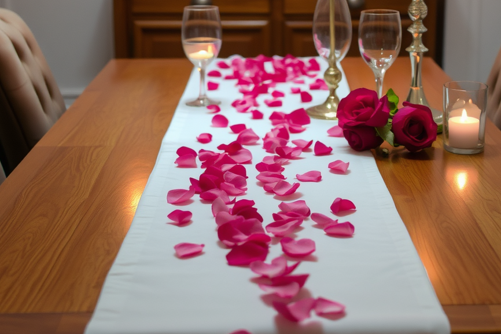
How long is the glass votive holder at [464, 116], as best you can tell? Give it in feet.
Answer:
Approximately 0.4 feet.
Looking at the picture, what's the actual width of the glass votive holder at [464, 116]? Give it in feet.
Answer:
About 0.2 feet across.
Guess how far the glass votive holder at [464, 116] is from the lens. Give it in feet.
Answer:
5.8 feet.
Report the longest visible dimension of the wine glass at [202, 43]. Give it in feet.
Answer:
I'd guess 0.6 feet.
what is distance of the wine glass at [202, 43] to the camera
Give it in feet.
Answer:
6.5 feet.
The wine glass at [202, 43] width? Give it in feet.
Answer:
Somewhere near 0.2 feet.
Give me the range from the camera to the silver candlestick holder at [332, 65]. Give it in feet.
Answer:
Approximately 6.5 feet.
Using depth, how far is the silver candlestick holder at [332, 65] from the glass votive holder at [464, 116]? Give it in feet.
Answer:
Approximately 1.0 feet.
